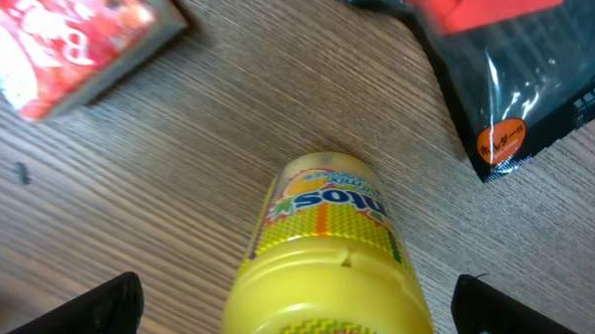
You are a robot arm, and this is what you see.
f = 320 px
I'd like to know the distance between the spot at 130,161 and the spot at 420,85. I need it in centimetres. Tell me briefly. Answer: 14.4 centimeters
Straight-line distance, the spot at 297,215 to the spot at 131,17? I need it in centimetres. Tell me briefly. Answer: 8.6 centimeters
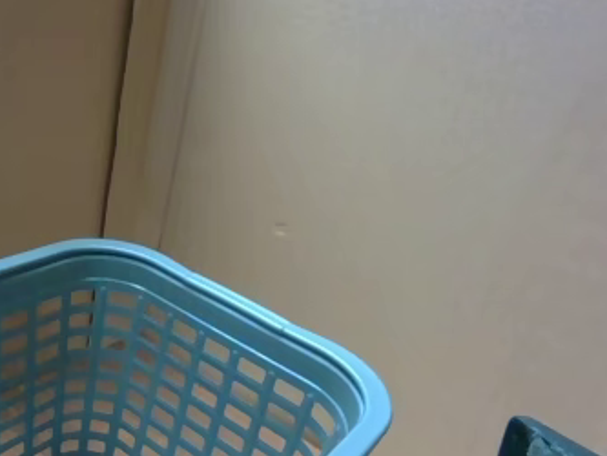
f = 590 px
I'd like to know the distance between the spot at 124,349 and the spot at 565,414. I need it in centimetres. Tell me briefly. Answer: 43.8 centimeters
Straight-line distance, the spot at 33,137 to the spot at 117,64? I need it in centimetres. Tell me briefly. Answer: 14.1 centimeters
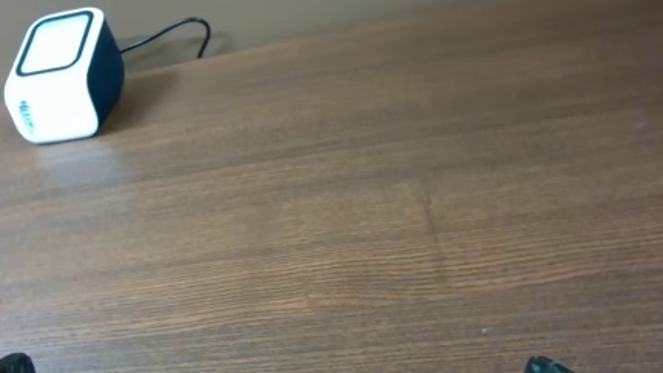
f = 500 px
I'd like to know the distance between the spot at 420,63 and the spot at 577,45. I need it in centimetres. Tell me briefly. Answer: 13.0 centimeters
Straight-line distance, the spot at 589,150 to the spot at 100,111? I need it in centimetres. Tell me briefly. Answer: 41.1 centimeters
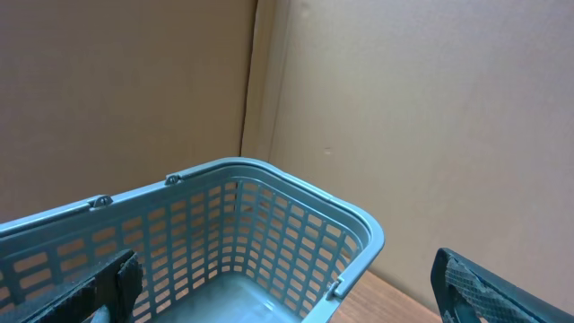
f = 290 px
I'd like to know the distance between the spot at 213,288 and the spot at 273,67. I need it in centimetres. Tell me briefly. Answer: 53.2 centimeters
Straight-line distance, the spot at 462,190 to the spot at 553,275? I need it in centimetres. Tell me briefly. Answer: 19.9 centimeters
